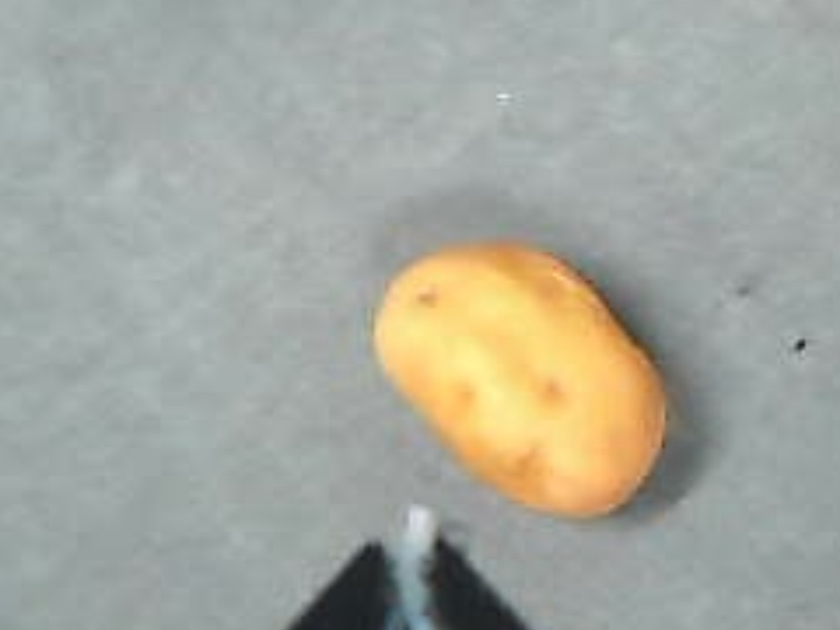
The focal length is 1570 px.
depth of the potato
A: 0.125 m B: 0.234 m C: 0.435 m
C
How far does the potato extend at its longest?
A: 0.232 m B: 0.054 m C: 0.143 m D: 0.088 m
D
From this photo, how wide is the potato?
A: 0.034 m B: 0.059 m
B
